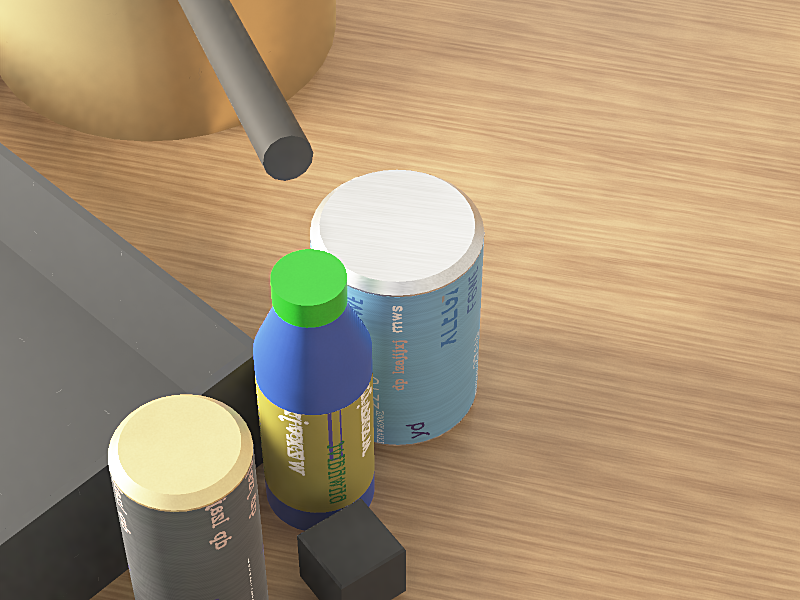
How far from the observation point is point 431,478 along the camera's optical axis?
0.821 meters

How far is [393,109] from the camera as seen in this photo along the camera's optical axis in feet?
3.229

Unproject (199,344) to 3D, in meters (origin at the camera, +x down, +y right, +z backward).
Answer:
(0.020, -0.089, -0.809)

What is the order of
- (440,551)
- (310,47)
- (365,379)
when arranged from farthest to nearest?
1. (310,47)
2. (440,551)
3. (365,379)

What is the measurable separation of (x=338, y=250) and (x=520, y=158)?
0.221 metres

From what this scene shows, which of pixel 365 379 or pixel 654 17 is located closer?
pixel 365 379

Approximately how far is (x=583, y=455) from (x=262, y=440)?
0.151m

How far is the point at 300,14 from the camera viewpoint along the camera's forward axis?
0.957 metres

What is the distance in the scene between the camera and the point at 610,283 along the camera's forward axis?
0.900 metres

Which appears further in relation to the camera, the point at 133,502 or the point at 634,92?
the point at 634,92

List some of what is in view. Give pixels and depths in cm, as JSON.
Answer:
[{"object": "block", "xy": [352, 557], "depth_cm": 75.4}]

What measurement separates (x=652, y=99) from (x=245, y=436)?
405 mm

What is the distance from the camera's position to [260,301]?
89.2cm

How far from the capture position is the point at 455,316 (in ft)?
2.547

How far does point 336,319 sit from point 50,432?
0.605 feet

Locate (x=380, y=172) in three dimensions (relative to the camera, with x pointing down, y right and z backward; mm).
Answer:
(-55, -8, -795)

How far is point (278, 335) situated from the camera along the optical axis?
724mm

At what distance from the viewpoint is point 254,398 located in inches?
31.14
